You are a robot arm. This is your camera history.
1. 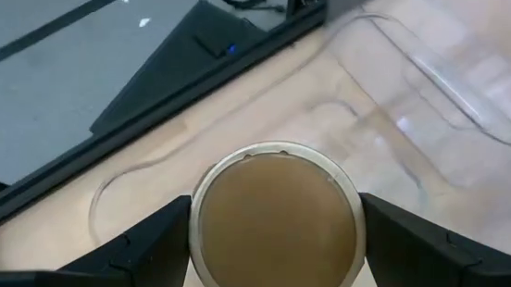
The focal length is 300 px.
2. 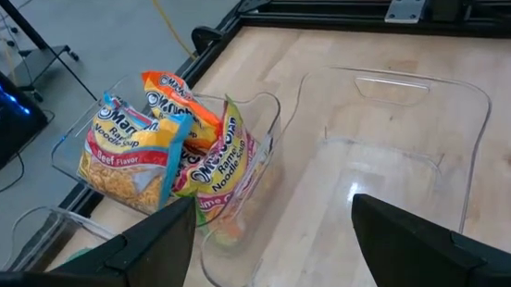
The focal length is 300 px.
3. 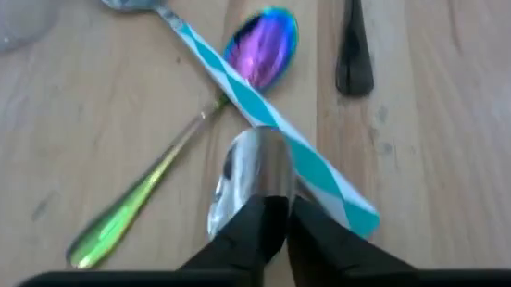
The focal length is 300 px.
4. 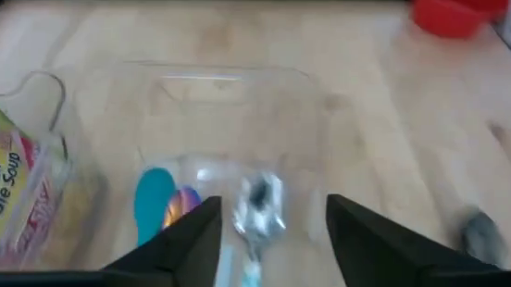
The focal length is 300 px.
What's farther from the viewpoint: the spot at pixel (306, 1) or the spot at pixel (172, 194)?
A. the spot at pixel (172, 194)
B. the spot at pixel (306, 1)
B.
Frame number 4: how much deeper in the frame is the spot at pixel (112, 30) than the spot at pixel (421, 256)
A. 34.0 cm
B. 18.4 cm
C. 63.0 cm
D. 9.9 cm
A.
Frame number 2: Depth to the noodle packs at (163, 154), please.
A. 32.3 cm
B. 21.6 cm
A.
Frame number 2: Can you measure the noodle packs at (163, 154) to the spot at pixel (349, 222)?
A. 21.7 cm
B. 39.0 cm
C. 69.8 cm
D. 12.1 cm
A.
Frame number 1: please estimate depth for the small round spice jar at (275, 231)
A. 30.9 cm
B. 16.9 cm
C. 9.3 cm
C.
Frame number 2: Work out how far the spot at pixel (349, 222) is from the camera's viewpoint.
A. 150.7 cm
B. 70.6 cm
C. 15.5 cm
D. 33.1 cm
D.
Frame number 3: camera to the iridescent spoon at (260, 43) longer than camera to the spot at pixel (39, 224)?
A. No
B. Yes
B.
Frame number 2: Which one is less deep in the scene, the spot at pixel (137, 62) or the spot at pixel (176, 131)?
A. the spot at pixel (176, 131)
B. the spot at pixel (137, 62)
A.
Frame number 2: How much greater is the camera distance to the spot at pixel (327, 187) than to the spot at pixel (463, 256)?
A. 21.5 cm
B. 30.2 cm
B.
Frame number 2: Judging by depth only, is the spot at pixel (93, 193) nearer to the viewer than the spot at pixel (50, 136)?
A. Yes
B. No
A.
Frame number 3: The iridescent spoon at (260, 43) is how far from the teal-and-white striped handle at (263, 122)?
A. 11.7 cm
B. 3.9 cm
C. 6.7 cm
B.
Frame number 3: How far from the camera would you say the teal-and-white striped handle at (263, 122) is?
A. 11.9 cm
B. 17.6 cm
A.
